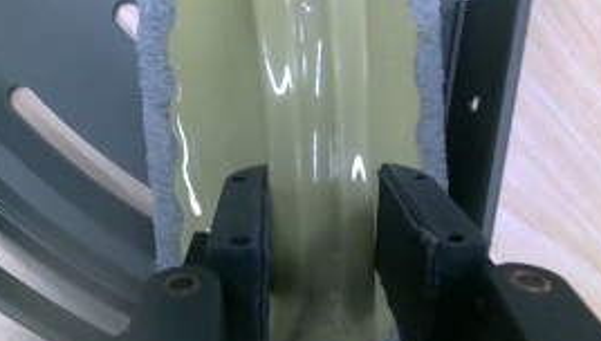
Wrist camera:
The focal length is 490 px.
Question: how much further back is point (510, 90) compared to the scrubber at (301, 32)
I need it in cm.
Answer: 2.9 cm.

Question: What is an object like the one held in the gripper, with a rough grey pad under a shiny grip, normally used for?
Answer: It is normally used for scrubbing surfaces clean.

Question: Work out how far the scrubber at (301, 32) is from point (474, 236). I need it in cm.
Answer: 4.7 cm.

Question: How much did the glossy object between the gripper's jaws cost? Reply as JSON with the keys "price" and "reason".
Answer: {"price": null, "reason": "The photo doesn't show what it cost, so I can't tell."}

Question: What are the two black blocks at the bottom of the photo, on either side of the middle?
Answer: The gripper's jaws

